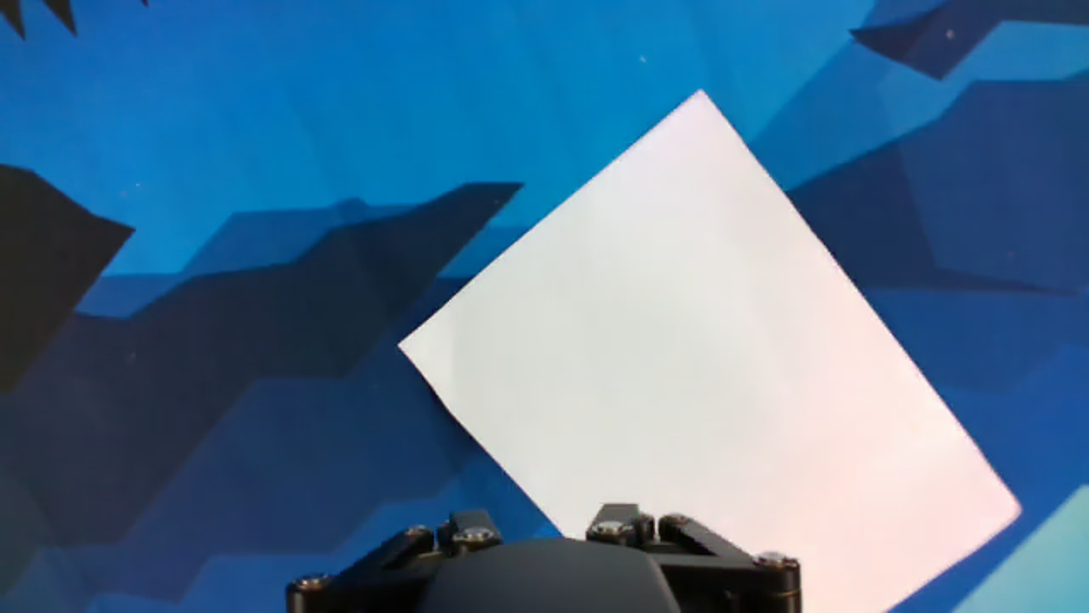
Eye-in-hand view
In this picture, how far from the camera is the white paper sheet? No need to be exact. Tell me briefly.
Along the camera's viewing axis, the white paper sheet is 41 cm out.
